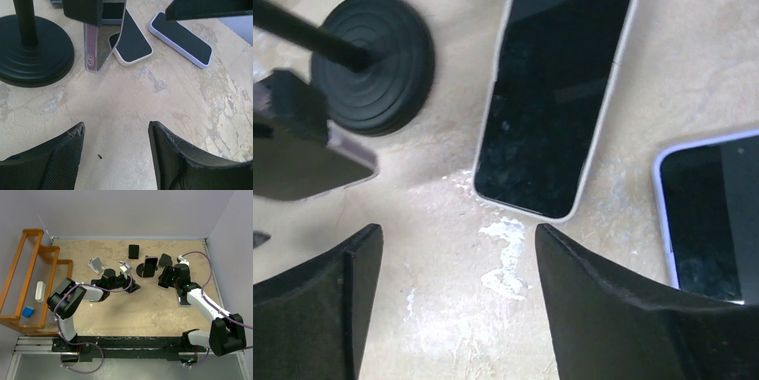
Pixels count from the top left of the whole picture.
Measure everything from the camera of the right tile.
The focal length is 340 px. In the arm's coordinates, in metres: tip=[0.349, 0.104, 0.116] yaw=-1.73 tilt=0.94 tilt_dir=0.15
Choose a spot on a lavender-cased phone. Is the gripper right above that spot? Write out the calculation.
Lavender-cased phone: pixel (726, 214)
Going straight down, the gripper lands at: (518, 214)
Gap right in the picture ≈ 0.122 m
Gap up in the picture ≈ 0.003 m
Picture right, in the arm's axes = (cos(yaw), sin(yaw)) = (cos(-1.73), sin(-1.73)) = (-0.159, -0.987)
Picture up, in the arm's axes = (-sin(yaw), cos(yaw)) = (0.987, -0.159)
Move = gap right · picture right + gap up · picture up = 0.122 · (-0.159, -0.987) + 0.003 · (0.987, -0.159) = (-0.016, -0.121) m
New position = tip + move = (0.349, 0.104) + (-0.016, -0.121) = (0.333, -0.017) m
Length of the move = √((-0.016)² + (-0.121)²) = 0.122 m
Lined up (within 0.02 m)? 0.122 ≥ 0.02, so no
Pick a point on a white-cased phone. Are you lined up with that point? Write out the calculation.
White-cased phone: pixel (552, 103)
Going straight down, the gripper lands at: (518, 214)
Gap right in the picture ≈ 0.027 m
Gap up in the picture ≈ 0.074 m
Picture right, in the arm's axes = (cos(yaw), sin(yaw)) = (cos(-1.73), sin(-1.73)) = (-0.159, -0.987)
Picture up, in the arm's axes = (-sin(yaw), cos(yaw)) = (0.987, -0.159)
Move = gap right · picture right + gap up · picture up = 0.027 · (-0.159, -0.987) + 0.074 · (0.987, -0.159) = (0.069, -0.038) m
New position = tip + move = (0.349, 0.104) + (0.069, -0.038) = (0.418, 0.066) m
Length of the move = √(0.069² + (-0.038)²) = 0.079 m
Lined up (within 0.02 m)? 0.079 ≥ 0.02, so no
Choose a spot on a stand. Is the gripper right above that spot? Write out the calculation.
Stand: pixel (375, 95)
Going straight down, the gripper lands at: (518, 214)
Gap right in the picture ≈ -0.105 m
Gap up in the picture ≈ 0.090 m
Picture right, in the arm's axes = (cos(yaw), sin(yaw)) = (cos(-1.73), sin(-1.73)) = (-0.159, -0.987)
Picture up, in the arm's axes = (-sin(yaw), cos(yaw)) = (0.987, -0.159)
Move = gap right · picture right + gap up · picture up = -0.105 · (-0.159, -0.987) + 0.090 · (0.987, -0.159) = (0.106, 0.089) m
New position = tip + move = (0.349, 0.104) + (0.106, 0.089) = (0.455, 0.193) m
Length of the move = √(0.106² + 0.089²) = 0.138 m
Lined up (within 0.02 m)? 0.138 ≥ 0.02, so no
